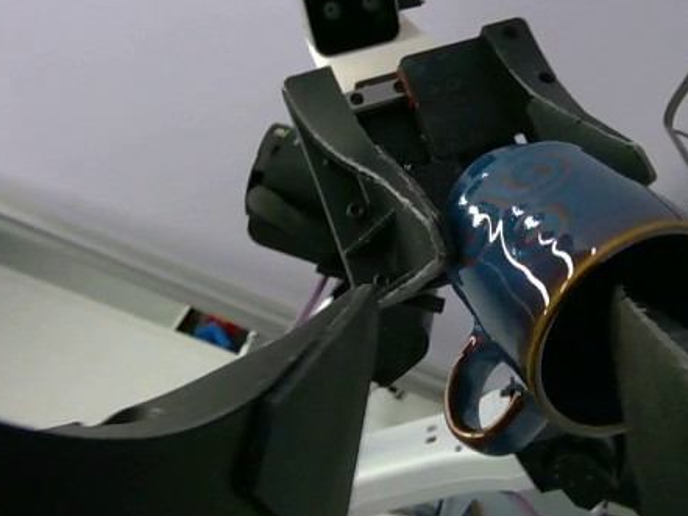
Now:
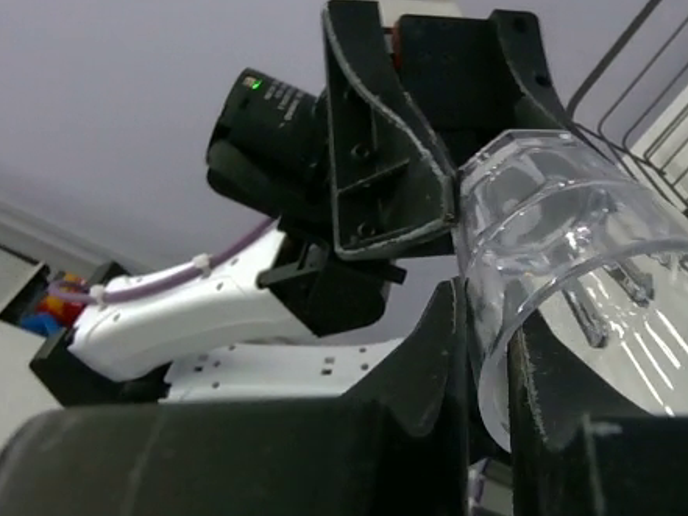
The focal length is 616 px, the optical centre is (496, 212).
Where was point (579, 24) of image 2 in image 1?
[674, 20]
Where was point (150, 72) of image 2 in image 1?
[255, 127]
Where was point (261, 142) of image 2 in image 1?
moved
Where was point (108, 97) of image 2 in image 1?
[222, 155]
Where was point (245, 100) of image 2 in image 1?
moved
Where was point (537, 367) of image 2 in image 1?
on the gripper
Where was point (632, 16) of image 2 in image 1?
out of view
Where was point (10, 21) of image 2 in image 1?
[134, 97]
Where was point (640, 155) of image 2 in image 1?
out of view
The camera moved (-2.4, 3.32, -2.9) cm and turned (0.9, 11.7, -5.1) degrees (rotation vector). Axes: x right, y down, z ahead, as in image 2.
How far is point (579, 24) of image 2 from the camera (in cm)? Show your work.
Same point in image 1: (674, 20)
Lens distortion: small
With the camera's turn undone = (674, 20) rotated by (-0.9, -11.7, 5.1) degrees = (558, 48)
Shift in y = 48 - 24 = 24 px
Pixels from centre = 48 - 212 = -164 px
Depth = (focal length × move down - pixels from centre × move ahead) / shift = (616 × 3.32 - (-164) × (-2.9)) / 24 = (2045.12 - 475.6) / 24 = 1569.52 / 24 = 65.4 cm
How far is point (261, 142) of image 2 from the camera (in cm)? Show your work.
Same point in image 1: it moved, so can't triangulate
Depth ≈ 29.8 cm
